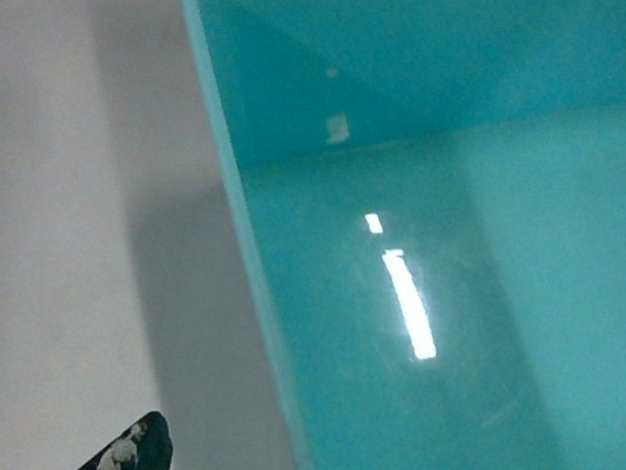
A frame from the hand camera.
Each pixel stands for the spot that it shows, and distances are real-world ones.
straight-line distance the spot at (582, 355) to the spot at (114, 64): 23.1 centimeters
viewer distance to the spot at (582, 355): 24.0 centimeters
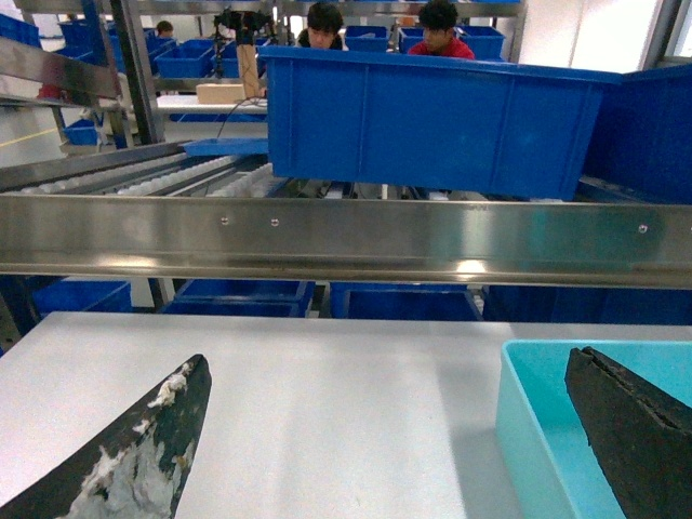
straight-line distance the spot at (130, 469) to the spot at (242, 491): 34.7 centimeters
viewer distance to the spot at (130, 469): 7.0 centimeters
